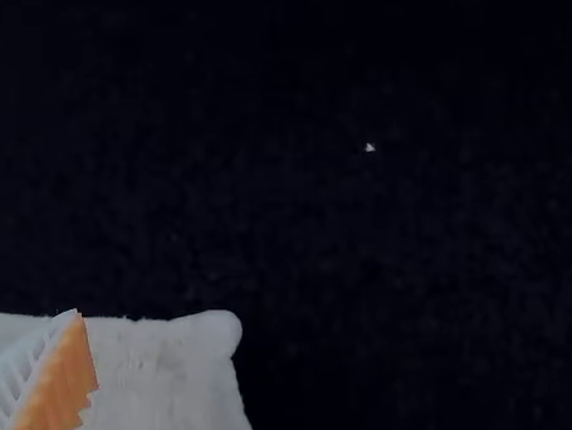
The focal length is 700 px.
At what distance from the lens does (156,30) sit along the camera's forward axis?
0.738ft

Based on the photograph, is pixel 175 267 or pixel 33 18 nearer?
pixel 175 267

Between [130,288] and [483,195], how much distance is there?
0.107 metres

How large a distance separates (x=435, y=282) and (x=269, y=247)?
0.155 feet

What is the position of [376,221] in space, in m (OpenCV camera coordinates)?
(0.026, 0.002, 0.198)

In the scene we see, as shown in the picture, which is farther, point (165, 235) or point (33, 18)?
point (33, 18)

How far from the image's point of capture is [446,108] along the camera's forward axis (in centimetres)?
21.5

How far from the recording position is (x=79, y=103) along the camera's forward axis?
0.698ft

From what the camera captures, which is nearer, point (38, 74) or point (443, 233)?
point (443, 233)

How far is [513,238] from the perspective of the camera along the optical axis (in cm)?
19.7

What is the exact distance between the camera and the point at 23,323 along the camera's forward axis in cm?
18.2

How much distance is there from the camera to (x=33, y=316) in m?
0.184

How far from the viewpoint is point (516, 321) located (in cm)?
18.6

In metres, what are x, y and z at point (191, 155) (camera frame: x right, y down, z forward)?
(-0.028, -0.018, 0.206)

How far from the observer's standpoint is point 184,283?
18.9 centimetres

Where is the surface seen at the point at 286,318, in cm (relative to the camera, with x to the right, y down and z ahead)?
(0.0, 2.8, 18.6)

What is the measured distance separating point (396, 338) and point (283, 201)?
0.051 metres

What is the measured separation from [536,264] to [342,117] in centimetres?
7.4

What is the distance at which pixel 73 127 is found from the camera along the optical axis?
0.209 meters

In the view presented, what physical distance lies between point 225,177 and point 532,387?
0.350 feet
